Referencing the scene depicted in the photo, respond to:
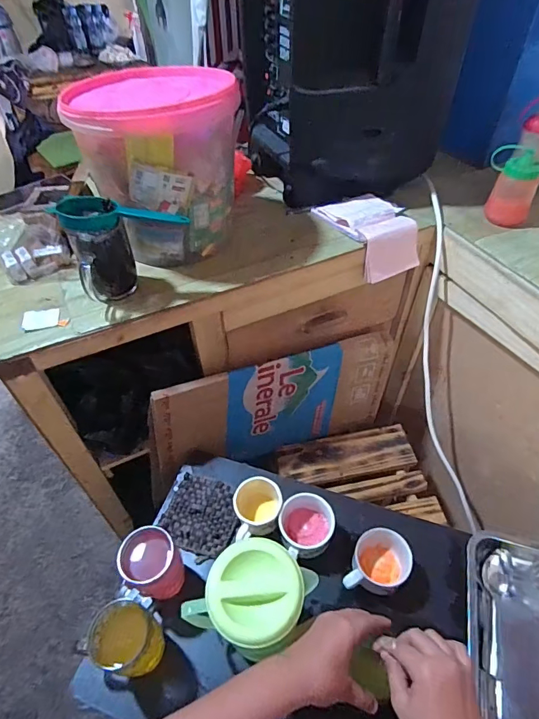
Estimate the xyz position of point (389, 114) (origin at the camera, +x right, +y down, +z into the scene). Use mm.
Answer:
(207, -421, 723)

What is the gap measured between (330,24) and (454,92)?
0.945ft

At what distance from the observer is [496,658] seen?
587mm

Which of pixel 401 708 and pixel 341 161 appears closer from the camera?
pixel 401 708

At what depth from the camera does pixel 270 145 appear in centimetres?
87.3

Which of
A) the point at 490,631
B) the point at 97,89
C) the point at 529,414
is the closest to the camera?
the point at 490,631

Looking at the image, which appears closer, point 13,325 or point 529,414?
point 13,325

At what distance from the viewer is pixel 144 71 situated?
726mm

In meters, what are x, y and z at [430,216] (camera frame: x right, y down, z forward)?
(0.309, -0.275, 0.807)

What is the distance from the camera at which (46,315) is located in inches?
25.23

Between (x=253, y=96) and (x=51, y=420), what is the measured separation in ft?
2.36

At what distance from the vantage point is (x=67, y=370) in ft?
2.26

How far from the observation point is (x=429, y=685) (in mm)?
398

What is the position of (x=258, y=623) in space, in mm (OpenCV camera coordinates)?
(-13, 288, 459)

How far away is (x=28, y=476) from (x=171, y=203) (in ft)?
4.64

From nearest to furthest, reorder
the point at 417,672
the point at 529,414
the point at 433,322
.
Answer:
the point at 417,672 → the point at 529,414 → the point at 433,322

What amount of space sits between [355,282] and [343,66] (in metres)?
0.35

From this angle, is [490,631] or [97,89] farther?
[97,89]

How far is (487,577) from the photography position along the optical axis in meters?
0.63

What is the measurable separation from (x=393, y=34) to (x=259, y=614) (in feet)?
2.65

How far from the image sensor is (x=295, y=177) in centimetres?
80.3

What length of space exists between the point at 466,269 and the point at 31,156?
255.2 centimetres

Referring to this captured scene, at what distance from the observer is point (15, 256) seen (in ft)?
2.27
